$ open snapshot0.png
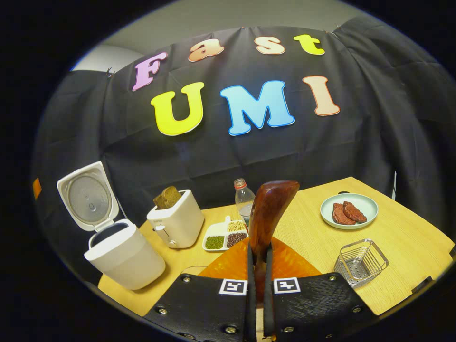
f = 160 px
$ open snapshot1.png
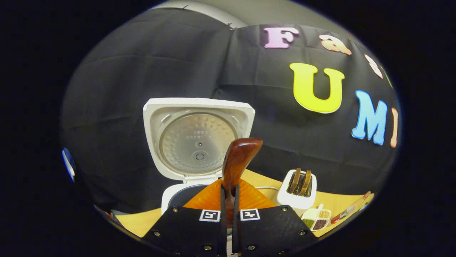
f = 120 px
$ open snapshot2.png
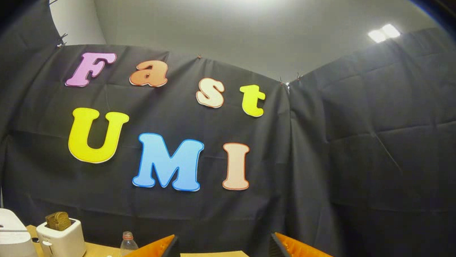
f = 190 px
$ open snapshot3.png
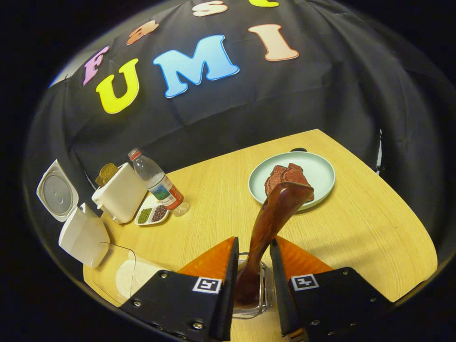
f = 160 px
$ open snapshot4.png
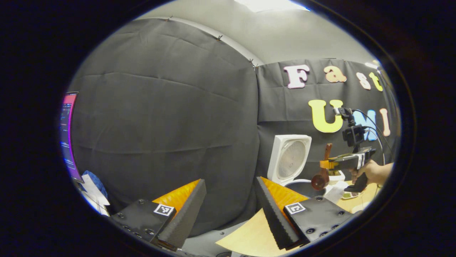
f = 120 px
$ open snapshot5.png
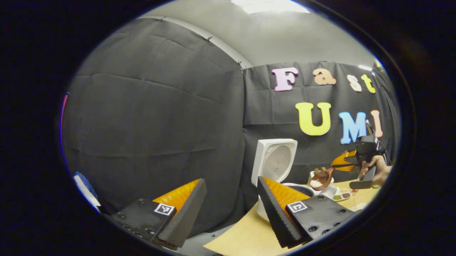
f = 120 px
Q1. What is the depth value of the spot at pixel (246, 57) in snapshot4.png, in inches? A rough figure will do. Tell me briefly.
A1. The spot at pixel (246, 57) in snapshot4.png sits about 45 inches away.

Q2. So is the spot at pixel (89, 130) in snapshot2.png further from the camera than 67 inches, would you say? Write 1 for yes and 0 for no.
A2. 0

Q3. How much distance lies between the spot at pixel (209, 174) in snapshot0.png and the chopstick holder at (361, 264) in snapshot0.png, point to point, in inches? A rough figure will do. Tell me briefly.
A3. 32 inches

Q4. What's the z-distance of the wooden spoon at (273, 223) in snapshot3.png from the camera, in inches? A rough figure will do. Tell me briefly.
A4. It's roughly 4 inches from the lens.

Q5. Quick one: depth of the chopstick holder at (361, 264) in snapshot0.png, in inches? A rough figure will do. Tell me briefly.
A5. Maybe 7 inches.

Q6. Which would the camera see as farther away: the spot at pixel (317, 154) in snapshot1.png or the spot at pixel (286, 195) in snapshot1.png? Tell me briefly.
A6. That would be the spot at pixel (317, 154) in snapshot1.png.

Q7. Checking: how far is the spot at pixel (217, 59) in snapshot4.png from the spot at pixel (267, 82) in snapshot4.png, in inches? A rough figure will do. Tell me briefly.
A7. roughly 25 inches

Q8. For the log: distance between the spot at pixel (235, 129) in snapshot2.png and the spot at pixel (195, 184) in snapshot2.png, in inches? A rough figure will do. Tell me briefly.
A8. ~18 inches

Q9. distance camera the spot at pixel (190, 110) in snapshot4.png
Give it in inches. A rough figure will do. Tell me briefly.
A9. The camera is 25 inches from the spot at pixel (190, 110) in snapshot4.png.

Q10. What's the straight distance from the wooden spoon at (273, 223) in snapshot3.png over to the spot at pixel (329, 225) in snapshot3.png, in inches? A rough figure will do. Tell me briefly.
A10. 7 inches

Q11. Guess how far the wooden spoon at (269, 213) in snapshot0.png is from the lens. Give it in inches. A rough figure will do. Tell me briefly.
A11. Its depth is about 4 inches.

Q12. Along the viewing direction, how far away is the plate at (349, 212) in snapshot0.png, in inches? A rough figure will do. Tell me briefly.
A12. The depth is 14 inches.

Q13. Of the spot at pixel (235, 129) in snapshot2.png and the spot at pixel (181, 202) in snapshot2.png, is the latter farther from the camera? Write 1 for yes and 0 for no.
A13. 0

